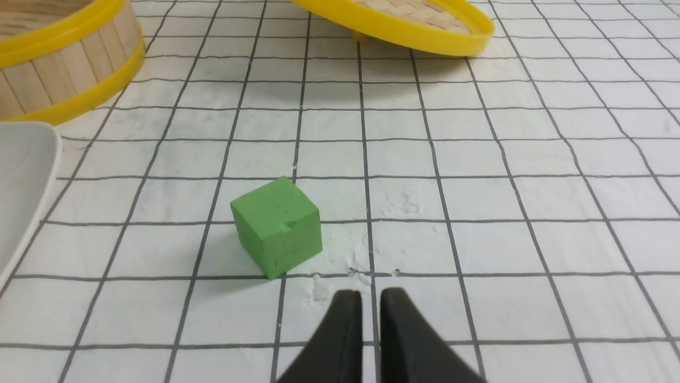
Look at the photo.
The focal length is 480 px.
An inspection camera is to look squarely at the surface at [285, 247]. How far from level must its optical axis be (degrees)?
About 1 degree.
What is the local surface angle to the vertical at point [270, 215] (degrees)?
About 88 degrees.
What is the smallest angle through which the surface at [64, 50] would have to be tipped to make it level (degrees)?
About 85 degrees.
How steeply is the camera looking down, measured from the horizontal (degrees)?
About 43 degrees.
